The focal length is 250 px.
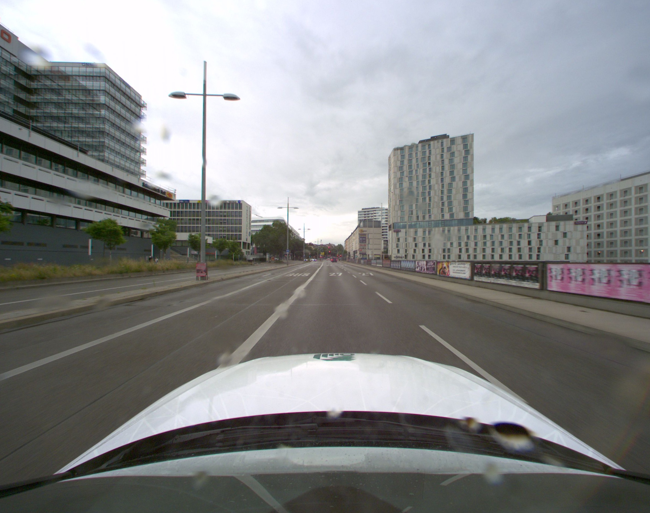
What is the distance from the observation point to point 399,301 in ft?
28.7

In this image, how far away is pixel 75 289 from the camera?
587 inches

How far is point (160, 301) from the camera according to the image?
9.53 meters

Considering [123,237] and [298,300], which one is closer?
[298,300]

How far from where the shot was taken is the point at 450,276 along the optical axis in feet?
47.6

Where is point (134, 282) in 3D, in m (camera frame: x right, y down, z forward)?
(-13.99, 1.92, 18.97)

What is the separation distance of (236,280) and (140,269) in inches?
618

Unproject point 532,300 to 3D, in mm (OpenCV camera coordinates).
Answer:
(6514, 1374, 7768)

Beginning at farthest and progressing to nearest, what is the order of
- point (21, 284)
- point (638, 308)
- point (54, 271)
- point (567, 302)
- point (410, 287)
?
point (54, 271) > point (21, 284) > point (410, 287) > point (567, 302) > point (638, 308)

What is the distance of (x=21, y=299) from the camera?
11.4 metres

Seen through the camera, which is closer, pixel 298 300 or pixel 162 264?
pixel 298 300

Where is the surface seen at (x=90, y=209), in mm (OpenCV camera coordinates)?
(-38762, -7654, 42840)

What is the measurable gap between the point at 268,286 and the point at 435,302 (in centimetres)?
926

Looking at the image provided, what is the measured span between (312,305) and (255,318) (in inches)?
84.8

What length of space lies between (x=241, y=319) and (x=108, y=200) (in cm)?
5390

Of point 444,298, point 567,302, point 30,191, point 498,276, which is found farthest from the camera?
point 30,191

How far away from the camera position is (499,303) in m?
7.71

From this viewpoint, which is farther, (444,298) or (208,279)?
(208,279)

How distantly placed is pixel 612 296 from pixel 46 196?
212 ft

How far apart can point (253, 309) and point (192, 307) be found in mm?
2231

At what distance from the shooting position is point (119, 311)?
7.87 metres

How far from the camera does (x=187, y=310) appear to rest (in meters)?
7.72

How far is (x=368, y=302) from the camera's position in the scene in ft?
28.2
